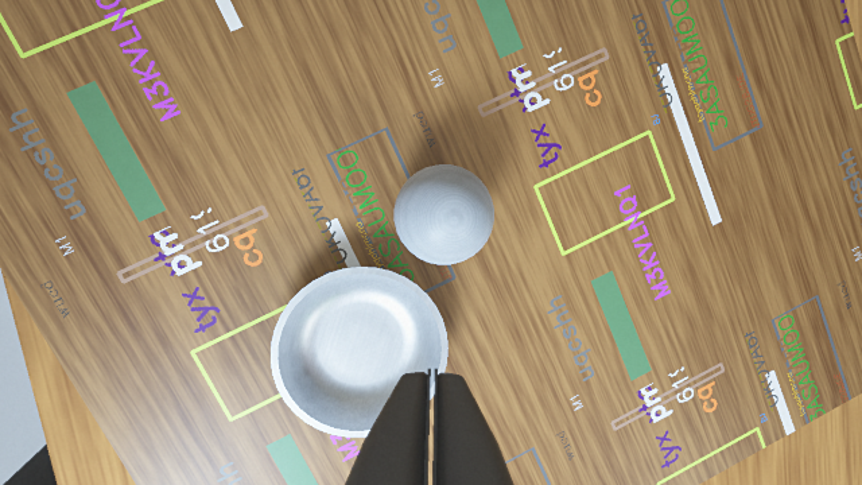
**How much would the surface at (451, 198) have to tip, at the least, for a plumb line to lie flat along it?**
68 deg

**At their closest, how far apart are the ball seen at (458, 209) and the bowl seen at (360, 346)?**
1.1 cm

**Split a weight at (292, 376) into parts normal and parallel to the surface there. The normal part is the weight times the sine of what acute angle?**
37 deg

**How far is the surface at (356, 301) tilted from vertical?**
84 deg

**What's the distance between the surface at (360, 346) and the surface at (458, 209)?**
8.5 cm

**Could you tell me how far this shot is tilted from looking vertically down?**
12 deg

